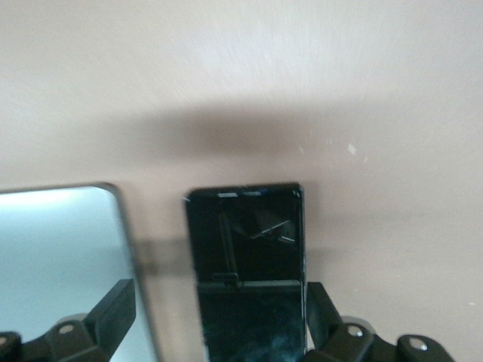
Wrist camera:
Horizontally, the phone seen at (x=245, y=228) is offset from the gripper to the right.
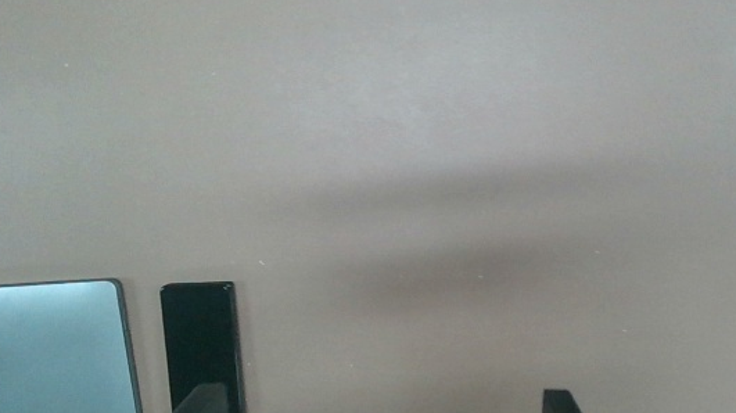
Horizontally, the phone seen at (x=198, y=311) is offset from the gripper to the left.
